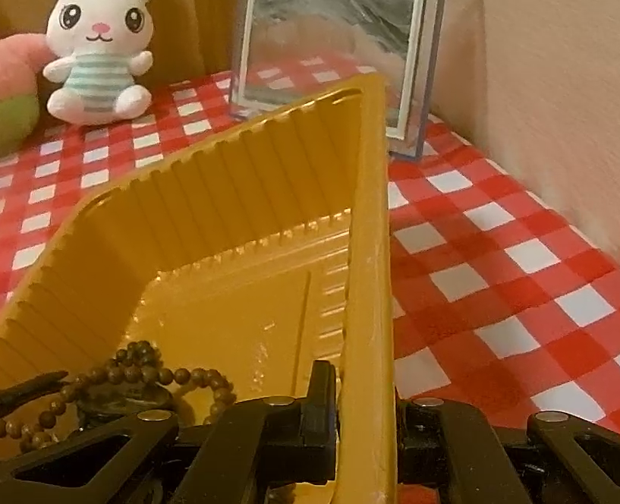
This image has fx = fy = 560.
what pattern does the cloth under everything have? it has a red and white checkered pattern.
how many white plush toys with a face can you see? there's just one.
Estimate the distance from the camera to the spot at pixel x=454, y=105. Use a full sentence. The spot at pixel x=454, y=105 has a depth from the camera of 19.2 inches.
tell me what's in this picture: a black gripper is at the wall of a yellow plastic tray with a string of brown beads and some dark items in it, on a red and white checkered cloth with a white plush toy and a clear-edged frame behind.
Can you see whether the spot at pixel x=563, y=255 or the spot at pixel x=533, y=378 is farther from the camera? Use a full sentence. When the spot at pixel x=563, y=255 and the spot at pixel x=533, y=378 are compared by camera distance, the farther is the spot at pixel x=563, y=255.
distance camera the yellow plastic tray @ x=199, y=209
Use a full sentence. The yellow plastic tray @ x=199, y=209 has a depth from the camera of 11.9 inches.
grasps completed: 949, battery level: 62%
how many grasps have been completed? 949 grasps have been completed.
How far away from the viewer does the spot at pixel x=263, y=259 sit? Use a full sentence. The distance from the camera to the spot at pixel x=263, y=259 is 11.4 inches.
